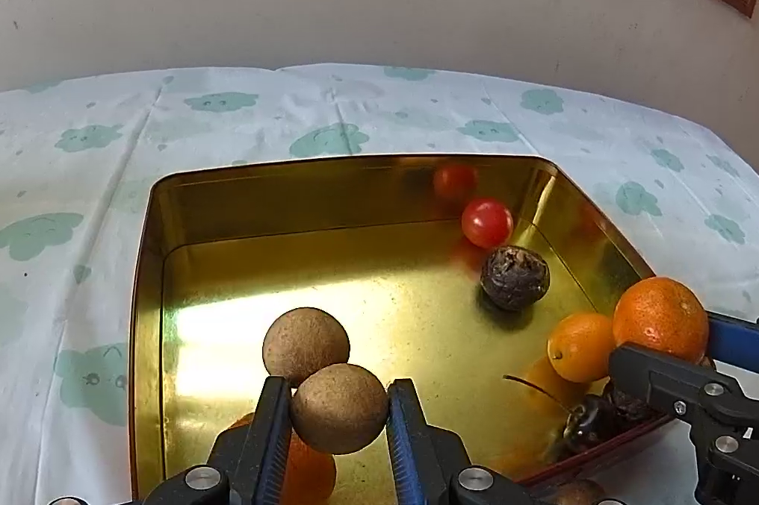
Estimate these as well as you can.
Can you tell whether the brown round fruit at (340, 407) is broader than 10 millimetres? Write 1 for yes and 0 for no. 1
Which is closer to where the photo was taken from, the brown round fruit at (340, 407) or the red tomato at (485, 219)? The brown round fruit.
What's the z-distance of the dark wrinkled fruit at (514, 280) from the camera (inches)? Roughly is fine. 9 inches.
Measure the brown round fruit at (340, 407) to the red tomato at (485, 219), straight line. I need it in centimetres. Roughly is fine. 18 centimetres.
